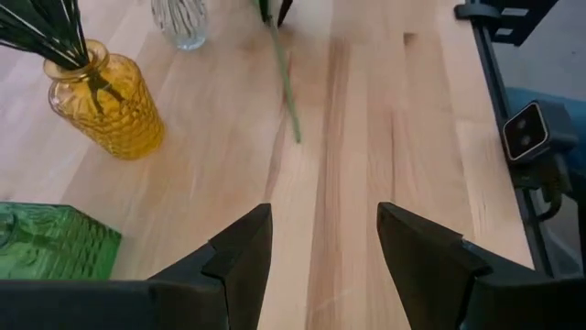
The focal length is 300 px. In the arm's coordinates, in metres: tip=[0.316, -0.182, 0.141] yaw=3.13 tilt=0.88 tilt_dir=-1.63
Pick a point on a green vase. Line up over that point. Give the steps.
Green vase: pixel (58, 246)
Spot straight below the gripper: (298, 286)
Error right in the image ≈ -0.157 m
Error up in the image ≈ 0.013 m
Image right, in the arm's axes = (cos(yaw), sin(yaw)) = (cos(3.13), sin(3.13)) = (-1.000, 0.012)
Image up, in the arm's axes = (-sin(yaw), cos(yaw)) = (-0.012, -1.000)
Move = error right · image right + error up · image up = -0.157 · (-1.000, 0.012) + 0.013 · (-0.012, -1.000) = (0.157, -0.015) m
Goal = tip + move = (0.316, -0.182) + (0.157, -0.015) = (0.473, -0.197) m
Distance to move = √(0.157² + (-0.015)²) = 0.158 m
Lined up before the move (within 0.02 m)? 0.158 ≥ 0.02, so no
